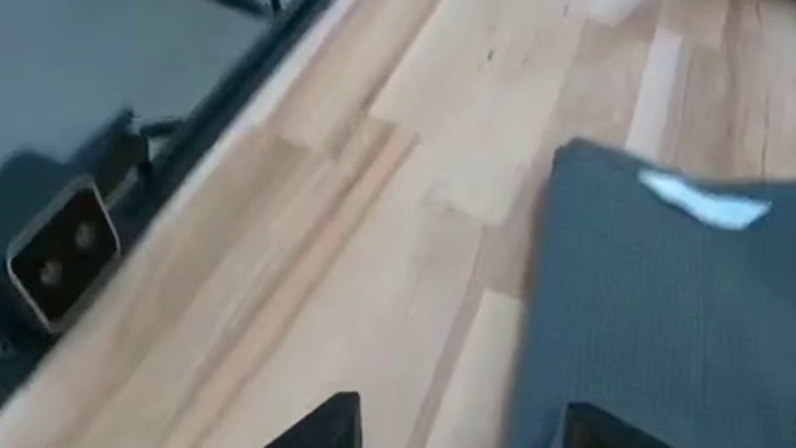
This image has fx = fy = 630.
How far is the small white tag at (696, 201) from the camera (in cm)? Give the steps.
Actual span ≈ 5.2 cm
Opposite edges: (648, 188), (756, 218)
Span in the image = sqrt((756 - 648)^2 + (218 - 188)^2) = 112 px
Depth = focal length * actual span / span in the image = 630 * 5.2 / 112 = 29.2 cm
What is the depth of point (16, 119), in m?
1.32
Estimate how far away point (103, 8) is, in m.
1.53
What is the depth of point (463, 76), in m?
0.34
